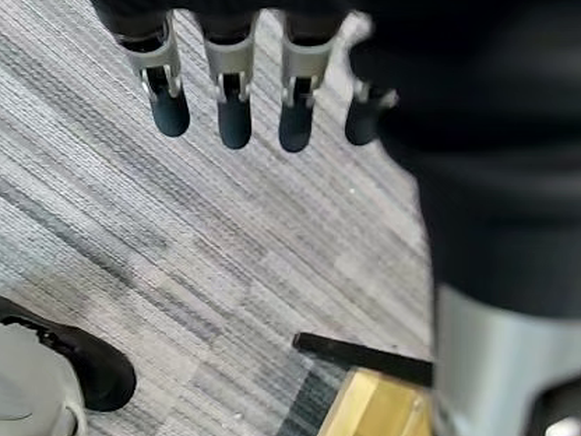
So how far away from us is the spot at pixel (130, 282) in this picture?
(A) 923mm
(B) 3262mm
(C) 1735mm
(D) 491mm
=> (D) 491mm
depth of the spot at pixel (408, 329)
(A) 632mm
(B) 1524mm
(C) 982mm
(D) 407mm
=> (A) 632mm
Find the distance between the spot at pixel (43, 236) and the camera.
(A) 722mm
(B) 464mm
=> (B) 464mm
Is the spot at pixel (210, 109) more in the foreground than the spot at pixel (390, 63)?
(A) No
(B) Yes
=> (A) No
